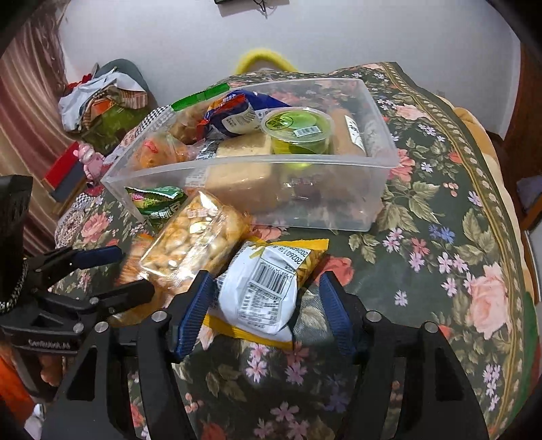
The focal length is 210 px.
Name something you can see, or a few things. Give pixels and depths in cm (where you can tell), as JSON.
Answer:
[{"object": "green wrapper", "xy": [156, 201], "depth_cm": 14.0}, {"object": "golden-brown crisp pack", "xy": [192, 244], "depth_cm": 13.1}, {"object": "tablecloth", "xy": [440, 237], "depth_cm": 11.8}, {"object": "white-and-yellow packet", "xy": [261, 294], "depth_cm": 10.8}, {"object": "blue-and-orange bag", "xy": [230, 113], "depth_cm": 15.9}, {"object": "clear plastic bin", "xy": [305, 176]}]

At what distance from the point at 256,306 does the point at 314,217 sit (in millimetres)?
76

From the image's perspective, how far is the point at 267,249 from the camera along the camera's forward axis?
0.401 feet

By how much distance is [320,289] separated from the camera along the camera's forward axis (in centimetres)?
10.4

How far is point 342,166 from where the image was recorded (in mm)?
100

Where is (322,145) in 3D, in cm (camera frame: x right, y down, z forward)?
(4.1, -5.6, 13.7)

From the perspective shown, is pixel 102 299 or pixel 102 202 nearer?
pixel 102 299

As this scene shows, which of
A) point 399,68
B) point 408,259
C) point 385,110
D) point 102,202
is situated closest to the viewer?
point 408,259

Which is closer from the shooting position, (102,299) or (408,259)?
(102,299)

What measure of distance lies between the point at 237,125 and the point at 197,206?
0.287ft

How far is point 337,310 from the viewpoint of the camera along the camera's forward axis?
0.080 m

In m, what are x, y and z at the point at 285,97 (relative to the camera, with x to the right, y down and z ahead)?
(0.024, -0.149, 0.213)

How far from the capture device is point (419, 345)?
0.173 ft

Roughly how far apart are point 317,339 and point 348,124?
17.3 centimetres

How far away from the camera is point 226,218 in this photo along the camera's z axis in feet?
0.458

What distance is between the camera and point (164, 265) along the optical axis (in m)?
0.126

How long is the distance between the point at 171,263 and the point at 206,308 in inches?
1.85

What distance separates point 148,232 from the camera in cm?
20.5
